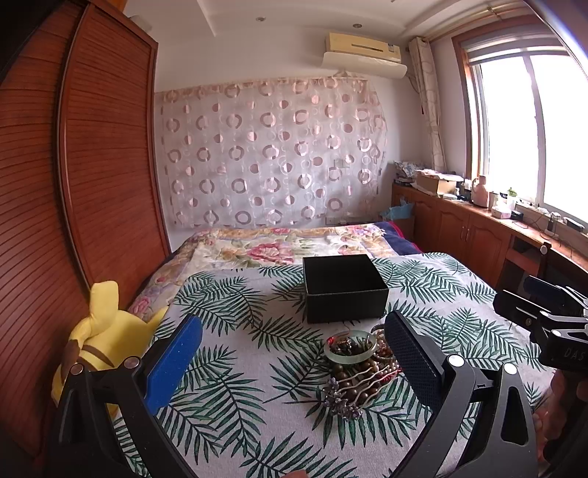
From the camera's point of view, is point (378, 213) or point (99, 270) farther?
point (378, 213)

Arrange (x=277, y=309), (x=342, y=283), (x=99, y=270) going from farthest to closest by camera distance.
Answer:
(x=99, y=270) > (x=342, y=283) > (x=277, y=309)

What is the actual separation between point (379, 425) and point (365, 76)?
104.86 inches

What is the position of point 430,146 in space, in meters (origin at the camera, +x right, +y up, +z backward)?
(1.401, 1.063, -1.819)

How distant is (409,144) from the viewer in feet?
6.858

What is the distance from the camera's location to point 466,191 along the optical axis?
149.9 centimetres

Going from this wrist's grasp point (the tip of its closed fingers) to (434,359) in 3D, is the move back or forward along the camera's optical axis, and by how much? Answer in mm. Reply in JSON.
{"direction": "back", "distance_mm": 64}

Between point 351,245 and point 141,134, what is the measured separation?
142.4 centimetres

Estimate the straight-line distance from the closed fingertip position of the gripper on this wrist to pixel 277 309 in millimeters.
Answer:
270

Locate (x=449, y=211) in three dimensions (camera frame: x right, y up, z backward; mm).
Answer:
(1215, 299, -1445)

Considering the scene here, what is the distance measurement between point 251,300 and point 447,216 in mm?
1706

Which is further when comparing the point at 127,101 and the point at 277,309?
the point at 127,101

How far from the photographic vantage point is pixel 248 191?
216.2 centimetres

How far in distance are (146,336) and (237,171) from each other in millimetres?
1868

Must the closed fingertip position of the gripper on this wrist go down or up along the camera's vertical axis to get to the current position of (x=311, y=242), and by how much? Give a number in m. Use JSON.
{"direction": "up", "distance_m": 0.087}

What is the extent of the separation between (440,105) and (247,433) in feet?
8.823

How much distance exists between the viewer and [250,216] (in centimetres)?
226.4

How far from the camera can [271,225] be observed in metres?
2.323

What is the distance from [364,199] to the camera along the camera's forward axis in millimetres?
2268

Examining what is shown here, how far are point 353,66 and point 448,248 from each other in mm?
1929

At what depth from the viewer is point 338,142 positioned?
204.4cm

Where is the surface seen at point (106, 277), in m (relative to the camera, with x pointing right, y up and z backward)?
(-0.778, -0.114, -0.695)

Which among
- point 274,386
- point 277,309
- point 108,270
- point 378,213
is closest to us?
point 274,386

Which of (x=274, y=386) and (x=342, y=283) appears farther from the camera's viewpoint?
(x=342, y=283)

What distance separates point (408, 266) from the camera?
19.55 inches

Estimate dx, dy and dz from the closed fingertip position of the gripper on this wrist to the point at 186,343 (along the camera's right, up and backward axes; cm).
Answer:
(-5.0, -1.0, 3.8)

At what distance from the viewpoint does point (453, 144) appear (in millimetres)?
1628
